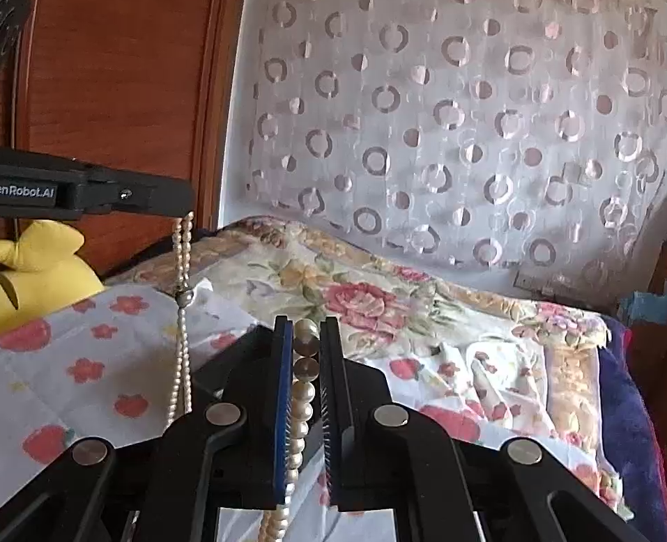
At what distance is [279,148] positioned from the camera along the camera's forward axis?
2322mm

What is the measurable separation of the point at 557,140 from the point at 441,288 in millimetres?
1047

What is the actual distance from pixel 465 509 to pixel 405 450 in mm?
18

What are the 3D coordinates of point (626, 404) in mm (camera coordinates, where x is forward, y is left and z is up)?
(901, -770, -371)

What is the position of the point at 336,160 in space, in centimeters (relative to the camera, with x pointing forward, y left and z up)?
(223.5, -1.8, 58.5)

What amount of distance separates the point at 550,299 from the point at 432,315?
111.6cm

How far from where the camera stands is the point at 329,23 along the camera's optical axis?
6.520ft

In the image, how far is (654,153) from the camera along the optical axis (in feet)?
5.260

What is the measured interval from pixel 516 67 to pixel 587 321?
4.079 ft

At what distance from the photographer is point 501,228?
2050 mm

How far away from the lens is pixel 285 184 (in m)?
2.386

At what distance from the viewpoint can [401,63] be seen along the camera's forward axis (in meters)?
1.944

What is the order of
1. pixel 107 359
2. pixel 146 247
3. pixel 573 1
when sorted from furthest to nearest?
pixel 573 1 → pixel 146 247 → pixel 107 359

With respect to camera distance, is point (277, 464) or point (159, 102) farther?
point (159, 102)

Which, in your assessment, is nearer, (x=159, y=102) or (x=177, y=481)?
(x=177, y=481)

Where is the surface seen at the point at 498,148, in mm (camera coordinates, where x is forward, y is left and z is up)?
(1922, -812, 575)

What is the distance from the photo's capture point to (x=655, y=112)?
1.541m

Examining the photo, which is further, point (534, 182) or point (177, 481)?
point (534, 182)

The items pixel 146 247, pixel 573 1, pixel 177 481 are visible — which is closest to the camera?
pixel 177 481

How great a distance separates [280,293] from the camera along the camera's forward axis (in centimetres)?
123.1

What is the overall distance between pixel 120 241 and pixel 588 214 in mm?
2011

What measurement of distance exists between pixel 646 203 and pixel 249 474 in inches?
89.71

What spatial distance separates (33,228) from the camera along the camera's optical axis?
0.663 m
